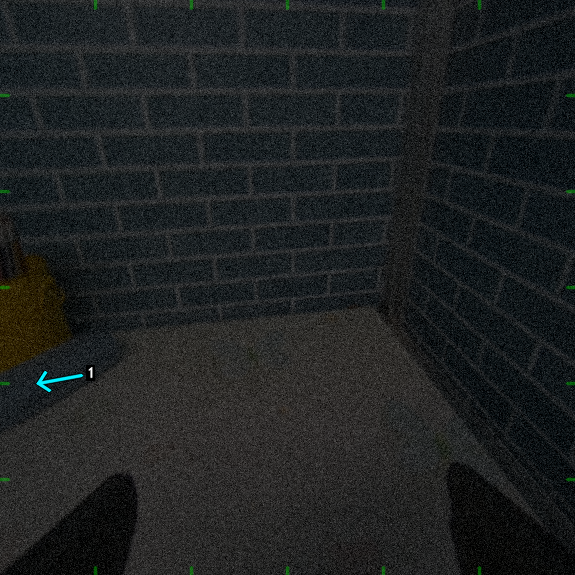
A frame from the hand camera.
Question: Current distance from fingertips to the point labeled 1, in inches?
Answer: 14.7 in

